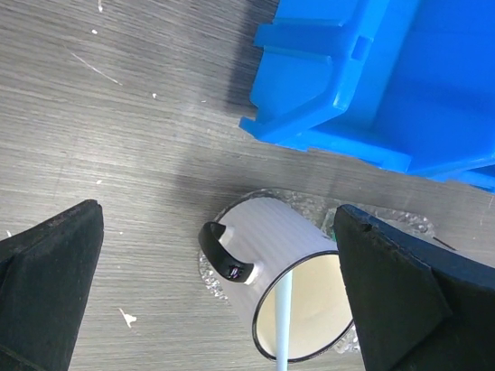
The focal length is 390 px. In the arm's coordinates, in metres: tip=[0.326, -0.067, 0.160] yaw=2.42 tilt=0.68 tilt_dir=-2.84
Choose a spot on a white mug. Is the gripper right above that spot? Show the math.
White mug: at (262, 242)
Going straight down, the gripper lands at: (140, 131)
Error right in the picture ~ 0.064 m
Error up in the picture ~ -0.068 m
Picture right, in the arm's axes = (cos(yaw), sin(yaw)) = (cos(2.42), sin(2.42)) = (-0.751, 0.661)
Picture up, in the arm's axes = (-sin(yaw), cos(yaw)) = (-0.661, -0.751)
Move = error right * picture right + error up * picture up = 0.064 * (-0.751, 0.661) + (-0.068) * (-0.661, -0.751) = (-0.003, 0.093) m
Target = tip + move = (0.326, -0.067) + (-0.003, 0.093) = (0.323, 0.026) m
Length of the move = sqrt((-0.003)**2 + 0.093**2) = 0.093 m
Lined up (within 0.02 m)? 0.093 >= 0.02, so no
